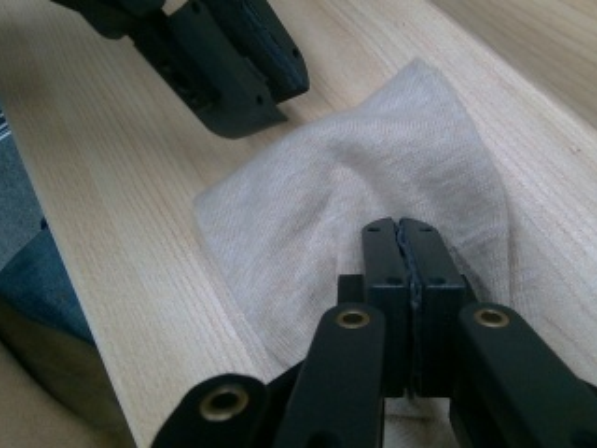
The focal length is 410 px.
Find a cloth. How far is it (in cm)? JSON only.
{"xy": [293, 226], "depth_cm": 12.1}
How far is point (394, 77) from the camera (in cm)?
14.9
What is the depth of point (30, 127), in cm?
17.2
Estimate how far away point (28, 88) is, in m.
0.18
